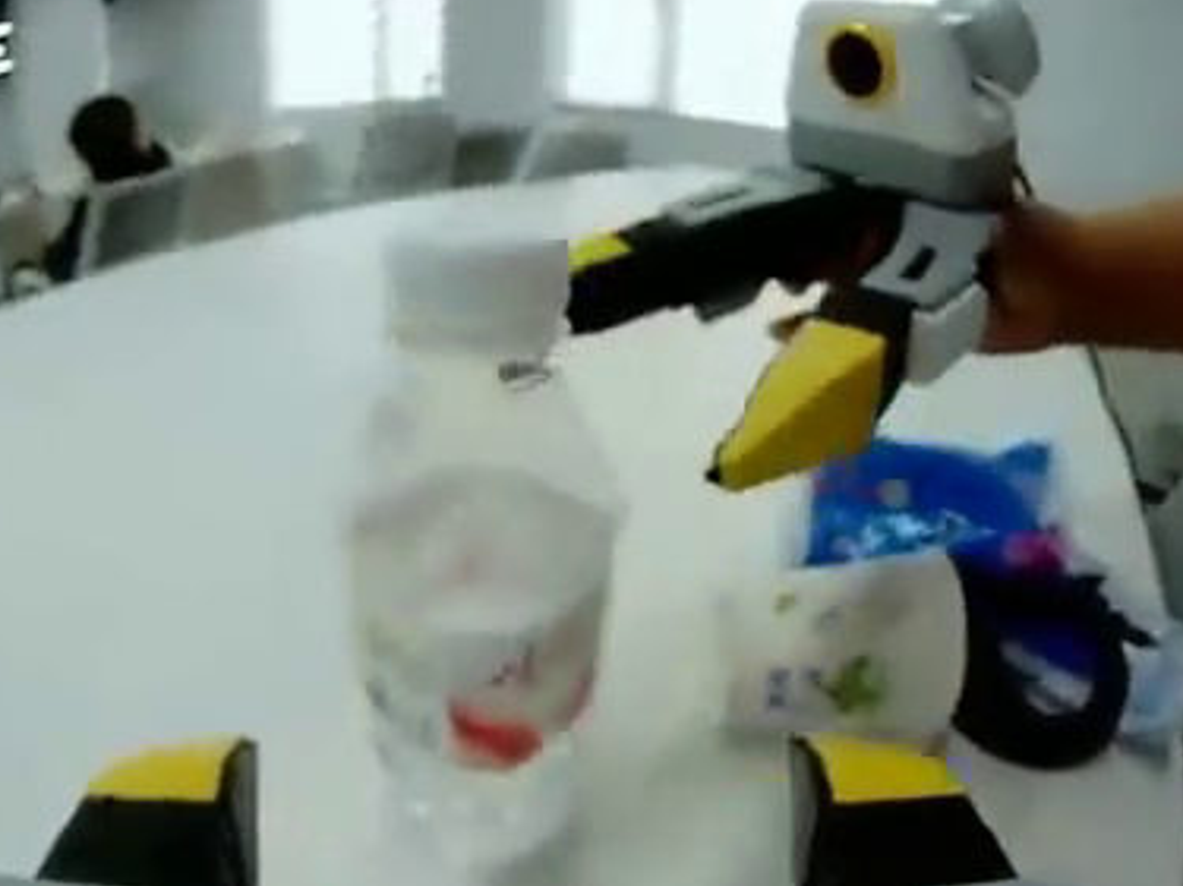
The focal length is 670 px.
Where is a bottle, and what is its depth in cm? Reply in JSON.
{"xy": [487, 509], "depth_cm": 11.6}
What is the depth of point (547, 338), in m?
0.112
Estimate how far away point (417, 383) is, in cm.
11.1
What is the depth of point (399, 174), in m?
2.521
